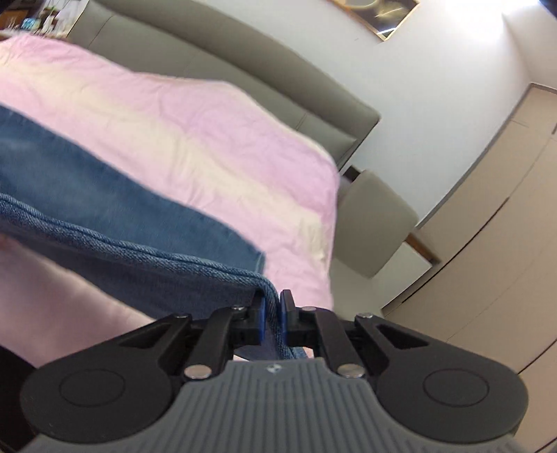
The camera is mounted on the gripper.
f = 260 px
(1) Depth to the spot at pixel (189,238), please. (in m)
Solution: 0.466 meters.
(2) In this picture, how far from the camera is the spot at pixel (132,194)? (in m)
Solution: 0.458 meters.
(3) What's farther from the viewpoint: the spot at pixel (357,115) or the spot at pixel (93,104)?
Solution: The spot at pixel (357,115).
(4) Distance between the spot at pixel (132,194) and the spot at pixel (93,104) please
(in m)
Solution: 0.421 meters.
(5) Let me know the depth of the spot at pixel (335,38). (in m)
Solution: 1.077 meters.
(6) Am I right that the spot at pixel (209,32) is closer to the camera than the spot at pixel (422,204), or not?
Solution: Yes.
(7) What is the Euclidean distance between the spot at pixel (209,32) and the spot at pixel (422,204)? (in m)
Solution: 1.709 meters.
